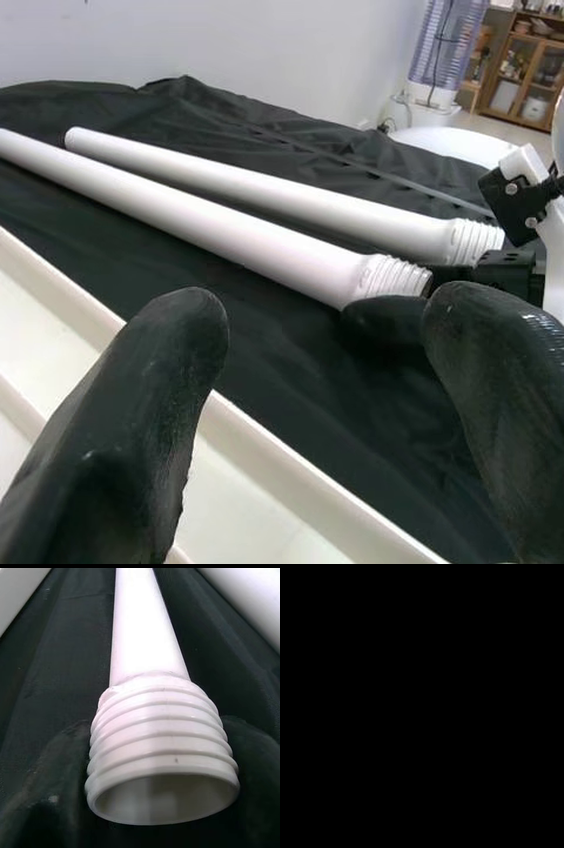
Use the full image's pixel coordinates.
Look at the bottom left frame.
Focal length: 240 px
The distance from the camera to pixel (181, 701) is 68 millimeters.
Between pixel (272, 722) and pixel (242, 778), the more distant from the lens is pixel (272, 722).
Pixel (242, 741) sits 72 millimeters from the camera.
